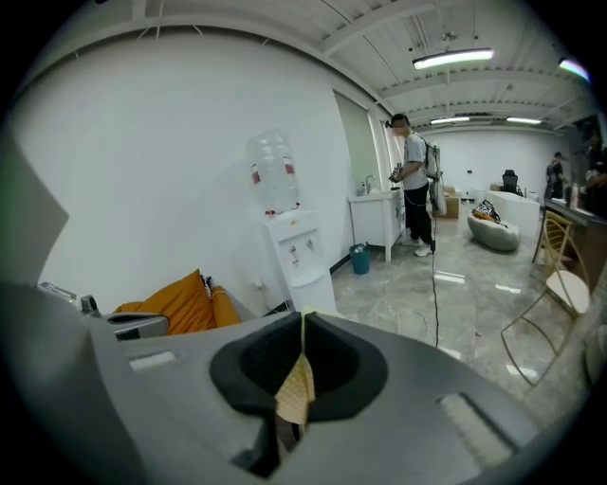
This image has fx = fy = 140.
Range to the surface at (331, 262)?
1.59 m.
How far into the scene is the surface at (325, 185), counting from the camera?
1.41 m.
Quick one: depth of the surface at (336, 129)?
1.45 m.
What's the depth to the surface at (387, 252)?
1.57 m.
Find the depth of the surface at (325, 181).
1.40 m.
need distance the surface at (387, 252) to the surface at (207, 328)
1.82 m.
